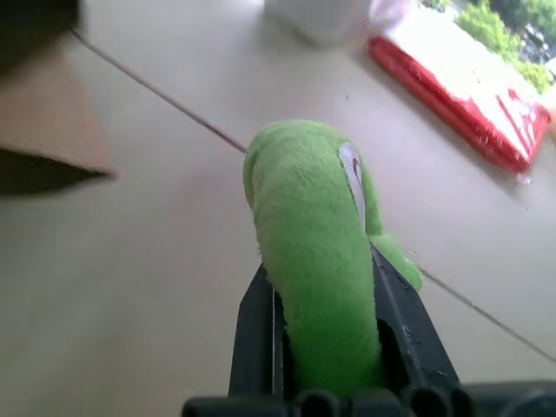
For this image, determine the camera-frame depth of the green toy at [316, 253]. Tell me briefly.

Close to 6.1 centimetres.

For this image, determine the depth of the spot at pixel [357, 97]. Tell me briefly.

Close to 31.7 centimetres.

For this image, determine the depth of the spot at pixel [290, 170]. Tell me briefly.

Close to 7.1 centimetres.

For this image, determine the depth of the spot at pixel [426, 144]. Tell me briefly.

Close to 33.0 centimetres.

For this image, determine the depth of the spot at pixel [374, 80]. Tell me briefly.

Close to 34.8 centimetres.

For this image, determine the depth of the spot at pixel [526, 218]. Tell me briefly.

Close to 34.8 centimetres.

